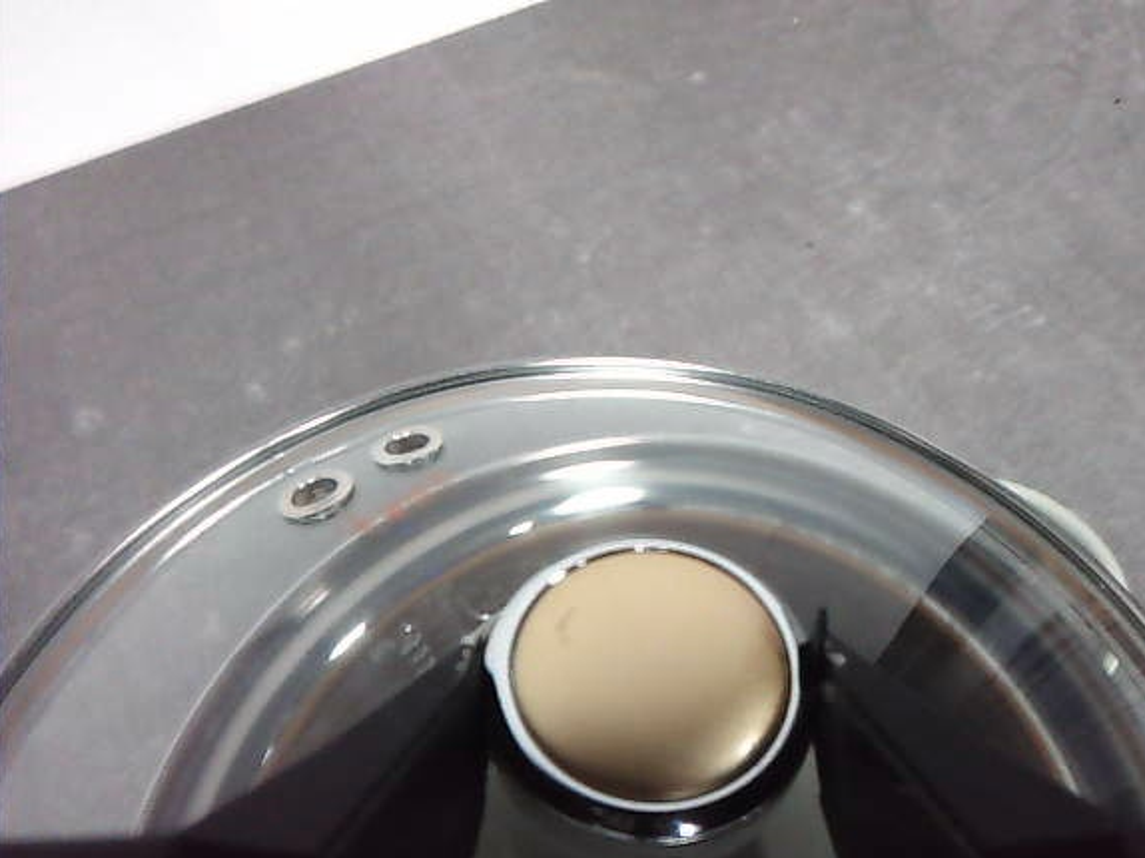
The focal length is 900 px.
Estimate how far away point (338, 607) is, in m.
0.169
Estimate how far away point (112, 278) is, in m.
0.499
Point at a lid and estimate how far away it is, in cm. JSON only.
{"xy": [340, 557], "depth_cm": 17.3}
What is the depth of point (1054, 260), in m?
0.484
